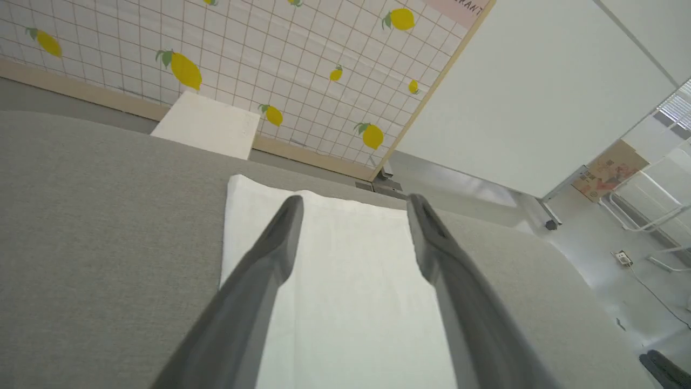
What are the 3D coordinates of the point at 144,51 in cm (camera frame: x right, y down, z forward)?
(-51.8, -34.2, 66.9)

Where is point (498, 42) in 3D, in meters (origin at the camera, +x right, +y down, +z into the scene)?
(0.535, -0.491, 0.908)

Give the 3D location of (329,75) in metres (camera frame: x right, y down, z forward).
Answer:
(-0.044, -0.309, 0.759)

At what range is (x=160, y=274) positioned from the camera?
226mm

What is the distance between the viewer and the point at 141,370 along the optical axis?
0.582 ft

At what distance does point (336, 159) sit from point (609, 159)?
2200 mm

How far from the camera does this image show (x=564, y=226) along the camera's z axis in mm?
1520

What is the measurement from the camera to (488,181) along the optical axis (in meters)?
1.415

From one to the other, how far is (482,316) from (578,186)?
8.946 feet

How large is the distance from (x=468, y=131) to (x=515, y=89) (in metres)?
0.232

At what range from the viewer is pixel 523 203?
156.3 cm

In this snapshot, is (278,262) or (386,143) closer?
(278,262)

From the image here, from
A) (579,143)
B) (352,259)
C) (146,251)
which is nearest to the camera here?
(146,251)

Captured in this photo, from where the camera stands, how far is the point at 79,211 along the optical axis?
0.770 ft

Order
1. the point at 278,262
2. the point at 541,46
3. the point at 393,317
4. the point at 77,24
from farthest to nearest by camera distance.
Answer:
the point at 541,46 > the point at 77,24 > the point at 393,317 > the point at 278,262

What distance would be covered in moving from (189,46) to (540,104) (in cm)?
129.5

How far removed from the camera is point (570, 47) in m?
0.935

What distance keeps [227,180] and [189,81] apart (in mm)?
569

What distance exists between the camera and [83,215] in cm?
23.3

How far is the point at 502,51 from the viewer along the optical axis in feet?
3.052

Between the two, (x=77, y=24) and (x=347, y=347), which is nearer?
(x=347, y=347)

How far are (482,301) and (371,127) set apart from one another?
0.855 metres

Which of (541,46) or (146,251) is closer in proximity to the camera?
(146,251)
